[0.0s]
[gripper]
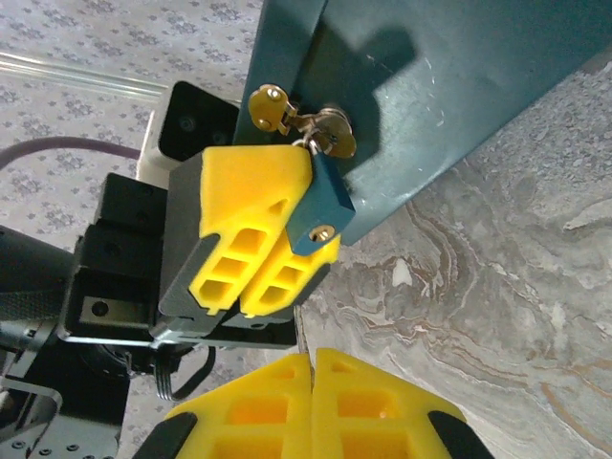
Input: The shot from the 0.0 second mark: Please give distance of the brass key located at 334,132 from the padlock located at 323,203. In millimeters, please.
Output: ~29 mm.
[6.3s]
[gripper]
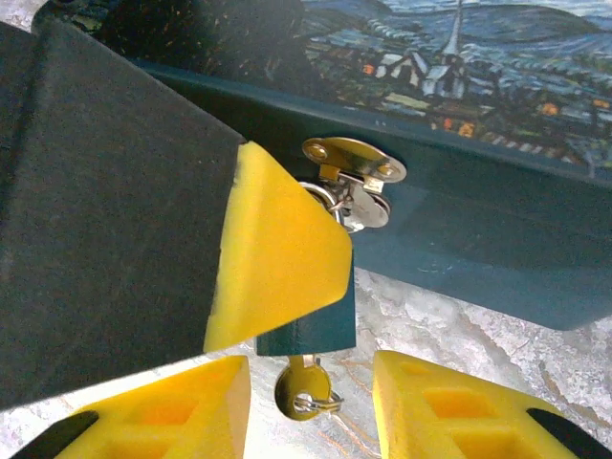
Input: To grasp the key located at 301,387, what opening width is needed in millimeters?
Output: ~15 mm.
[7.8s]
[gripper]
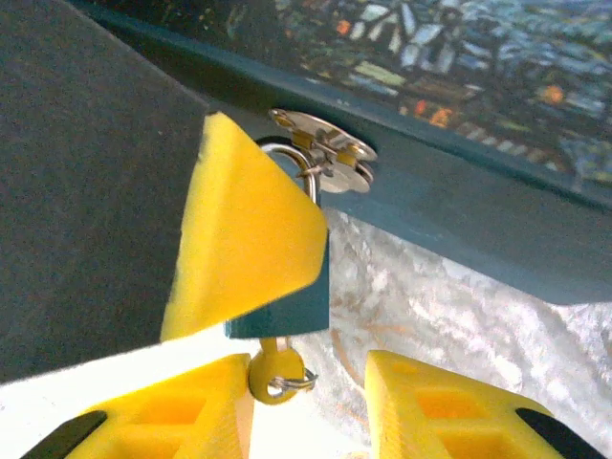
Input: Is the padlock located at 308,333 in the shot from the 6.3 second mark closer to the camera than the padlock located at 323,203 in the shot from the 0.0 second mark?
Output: Yes.
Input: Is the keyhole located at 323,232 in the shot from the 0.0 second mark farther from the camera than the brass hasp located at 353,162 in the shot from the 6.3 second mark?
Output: Yes.
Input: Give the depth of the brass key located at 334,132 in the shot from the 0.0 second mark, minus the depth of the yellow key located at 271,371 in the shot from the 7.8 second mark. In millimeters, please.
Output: 42 mm.
